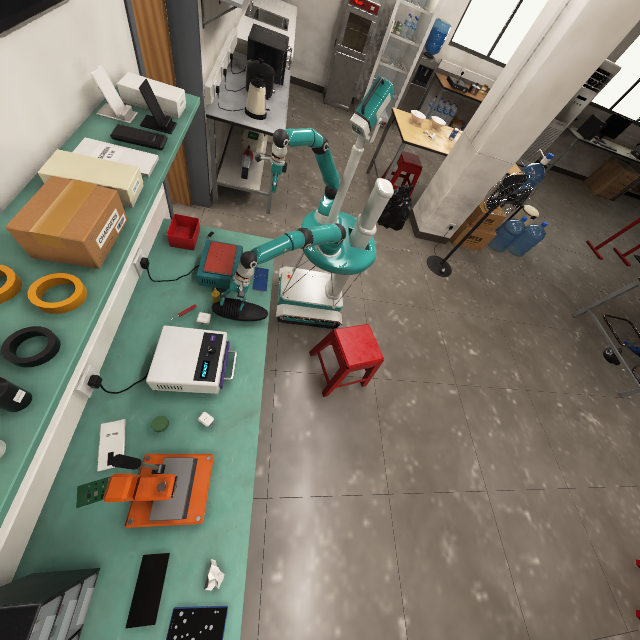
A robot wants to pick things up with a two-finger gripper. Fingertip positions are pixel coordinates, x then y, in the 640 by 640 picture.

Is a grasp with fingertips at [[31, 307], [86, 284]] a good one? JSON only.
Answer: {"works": true}

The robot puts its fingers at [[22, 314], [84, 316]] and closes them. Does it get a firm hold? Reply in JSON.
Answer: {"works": false, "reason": "slips"}

